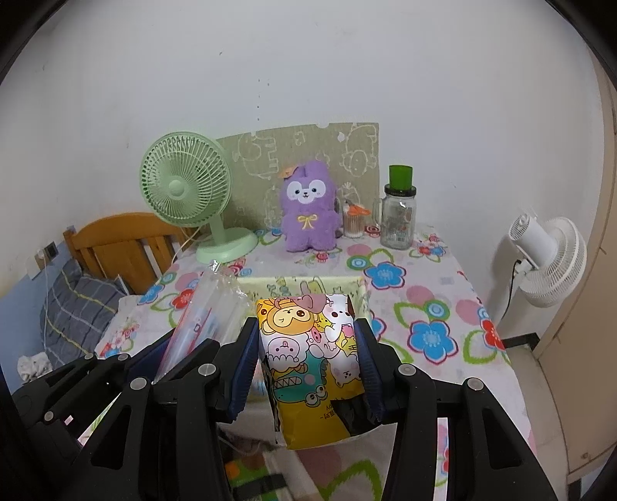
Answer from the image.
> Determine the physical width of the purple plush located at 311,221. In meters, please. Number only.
0.126
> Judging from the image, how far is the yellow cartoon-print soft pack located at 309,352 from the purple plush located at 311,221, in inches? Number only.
17.8
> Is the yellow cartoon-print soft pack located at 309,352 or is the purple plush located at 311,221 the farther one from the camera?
purple plush
